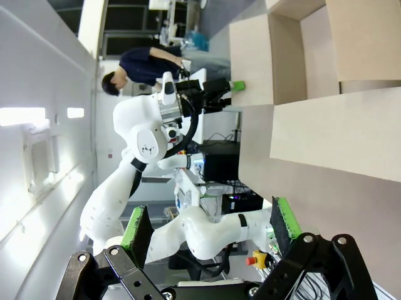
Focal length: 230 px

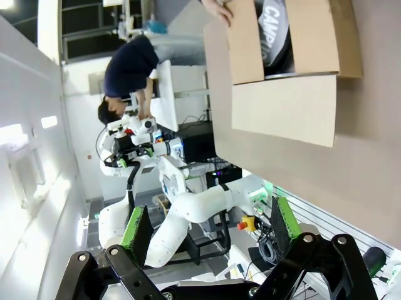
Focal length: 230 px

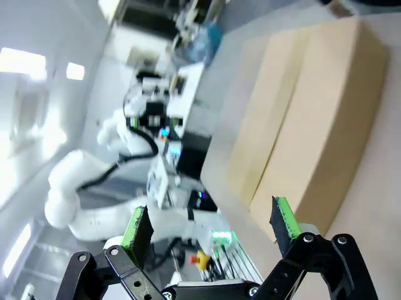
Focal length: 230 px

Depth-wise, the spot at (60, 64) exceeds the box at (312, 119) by 2.54 meters.
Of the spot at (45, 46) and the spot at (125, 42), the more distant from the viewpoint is the spot at (125, 42).
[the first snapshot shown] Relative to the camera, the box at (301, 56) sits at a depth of 0.52 meters.
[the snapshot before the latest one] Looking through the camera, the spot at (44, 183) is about 2.73 meters away.
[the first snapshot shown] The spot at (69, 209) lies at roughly 3.39 meters from the camera.
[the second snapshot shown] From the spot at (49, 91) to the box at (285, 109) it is 4.77 meters.
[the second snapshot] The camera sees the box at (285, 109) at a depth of 0.44 meters.
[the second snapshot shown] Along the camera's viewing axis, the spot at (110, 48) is 4.98 meters out.
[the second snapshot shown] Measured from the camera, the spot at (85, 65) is 4.82 meters away.
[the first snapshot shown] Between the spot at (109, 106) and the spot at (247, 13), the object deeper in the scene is the spot at (109, 106).
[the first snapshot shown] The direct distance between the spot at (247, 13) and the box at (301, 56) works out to 2.41 meters.
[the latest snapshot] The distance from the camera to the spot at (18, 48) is 1.61 meters.
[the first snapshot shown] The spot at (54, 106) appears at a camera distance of 2.80 meters.
